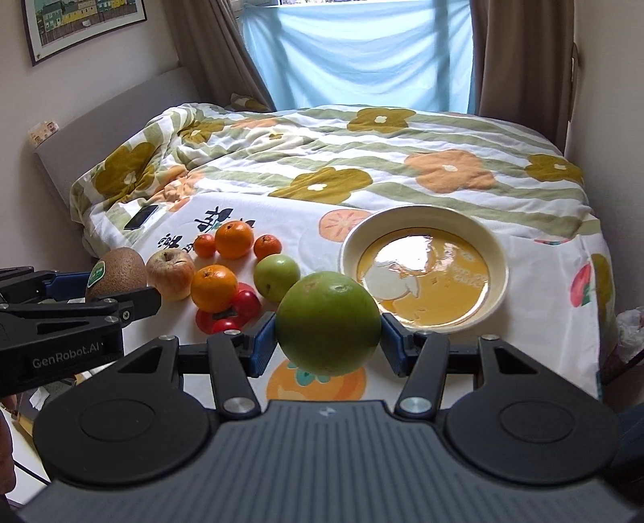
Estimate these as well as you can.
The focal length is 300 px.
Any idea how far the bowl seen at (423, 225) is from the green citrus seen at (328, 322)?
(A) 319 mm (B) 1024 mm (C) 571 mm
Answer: (A) 319 mm
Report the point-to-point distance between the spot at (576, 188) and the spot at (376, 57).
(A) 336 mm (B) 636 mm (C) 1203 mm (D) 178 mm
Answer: (C) 1203 mm
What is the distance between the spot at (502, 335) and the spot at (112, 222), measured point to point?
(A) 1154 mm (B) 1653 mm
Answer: (A) 1154 mm
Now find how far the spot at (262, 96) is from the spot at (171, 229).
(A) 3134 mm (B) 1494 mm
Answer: (B) 1494 mm
